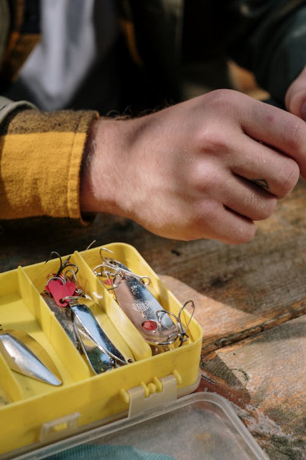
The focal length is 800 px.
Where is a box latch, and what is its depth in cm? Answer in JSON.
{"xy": [152, 396], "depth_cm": 45.6}
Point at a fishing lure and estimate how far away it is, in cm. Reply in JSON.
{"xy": [81, 320], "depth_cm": 48.2}
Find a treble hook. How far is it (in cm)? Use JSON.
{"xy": [179, 321], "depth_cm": 48.4}
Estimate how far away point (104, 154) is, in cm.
58.5
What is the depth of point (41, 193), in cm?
58.1
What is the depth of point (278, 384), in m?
0.495
